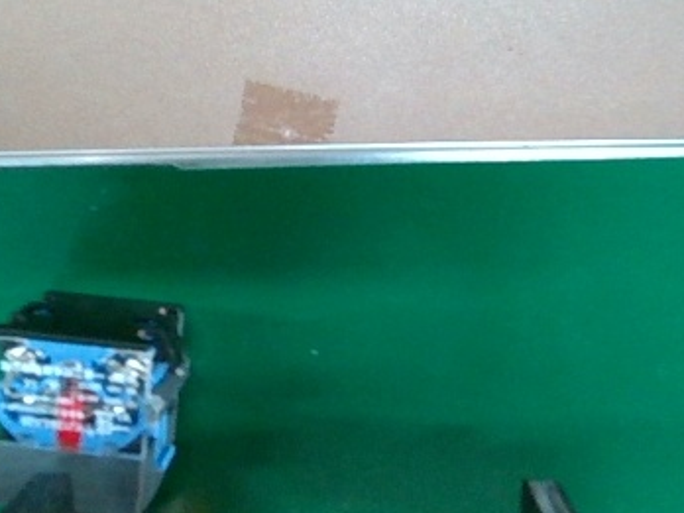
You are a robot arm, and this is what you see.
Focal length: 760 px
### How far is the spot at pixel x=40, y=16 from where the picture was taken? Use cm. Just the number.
23.0

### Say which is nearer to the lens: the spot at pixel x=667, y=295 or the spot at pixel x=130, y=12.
spot at pixel x=667, y=295

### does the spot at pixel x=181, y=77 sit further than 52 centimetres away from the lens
no

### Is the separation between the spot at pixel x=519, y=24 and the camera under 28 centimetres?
yes

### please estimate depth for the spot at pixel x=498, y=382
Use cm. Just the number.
17.7

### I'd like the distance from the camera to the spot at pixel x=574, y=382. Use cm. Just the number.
17.6

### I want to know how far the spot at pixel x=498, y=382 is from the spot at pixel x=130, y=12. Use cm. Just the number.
15.3

